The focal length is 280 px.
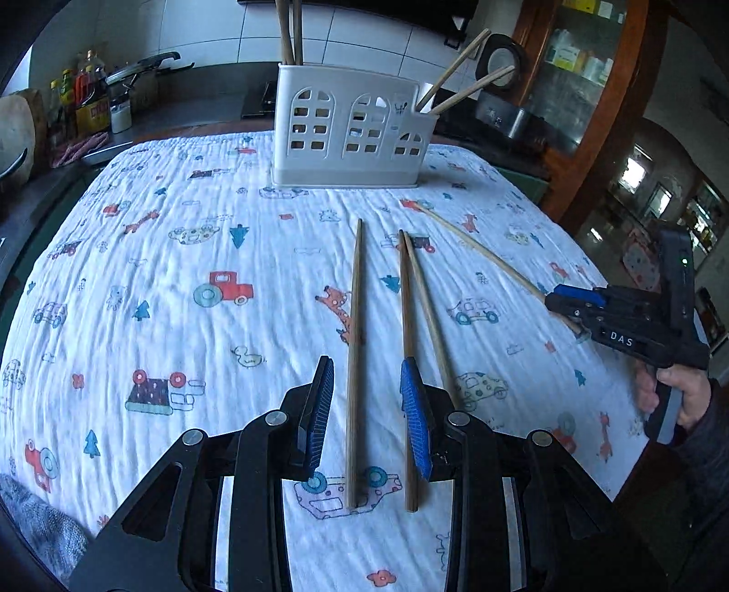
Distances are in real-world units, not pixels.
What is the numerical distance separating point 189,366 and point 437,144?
0.649m

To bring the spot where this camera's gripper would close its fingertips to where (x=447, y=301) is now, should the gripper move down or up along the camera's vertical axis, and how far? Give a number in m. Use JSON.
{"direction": "up", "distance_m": 0.029}

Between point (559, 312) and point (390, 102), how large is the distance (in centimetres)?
27.8

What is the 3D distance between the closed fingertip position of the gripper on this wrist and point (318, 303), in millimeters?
81

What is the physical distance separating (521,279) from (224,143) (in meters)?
0.470

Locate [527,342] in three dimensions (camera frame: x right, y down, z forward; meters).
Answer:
(0.138, 0.042, 0.214)

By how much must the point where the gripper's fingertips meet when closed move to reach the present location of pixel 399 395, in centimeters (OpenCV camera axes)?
(2.0, 2.7, 3.4)

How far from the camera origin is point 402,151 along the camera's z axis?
1.016 feet

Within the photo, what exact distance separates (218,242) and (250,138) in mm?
287

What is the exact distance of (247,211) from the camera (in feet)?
0.826

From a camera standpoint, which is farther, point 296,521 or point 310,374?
point 310,374

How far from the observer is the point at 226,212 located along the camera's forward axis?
9.69 inches

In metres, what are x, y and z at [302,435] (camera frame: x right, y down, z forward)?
(-0.019, 0.041, 0.073)

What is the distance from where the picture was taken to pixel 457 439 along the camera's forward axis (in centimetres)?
7.1

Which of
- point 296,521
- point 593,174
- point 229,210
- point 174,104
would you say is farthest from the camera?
point 593,174

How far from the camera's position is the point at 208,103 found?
2.015 ft

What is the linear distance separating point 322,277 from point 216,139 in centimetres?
37.4

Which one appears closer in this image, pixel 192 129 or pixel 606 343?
pixel 606 343

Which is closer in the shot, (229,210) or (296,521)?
(296,521)

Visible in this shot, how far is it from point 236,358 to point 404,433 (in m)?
0.110

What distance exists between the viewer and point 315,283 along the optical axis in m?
0.209

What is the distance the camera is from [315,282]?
210 millimetres

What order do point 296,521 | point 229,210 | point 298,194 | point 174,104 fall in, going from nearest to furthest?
point 296,521 < point 229,210 < point 298,194 < point 174,104

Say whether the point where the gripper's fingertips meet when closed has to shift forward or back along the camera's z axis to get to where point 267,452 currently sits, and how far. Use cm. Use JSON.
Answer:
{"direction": "back", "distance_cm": 6.8}

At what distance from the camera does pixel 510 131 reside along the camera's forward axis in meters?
0.823

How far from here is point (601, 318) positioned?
0.170 meters

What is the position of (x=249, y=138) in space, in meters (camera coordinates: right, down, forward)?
(-0.198, -0.261, 0.389)
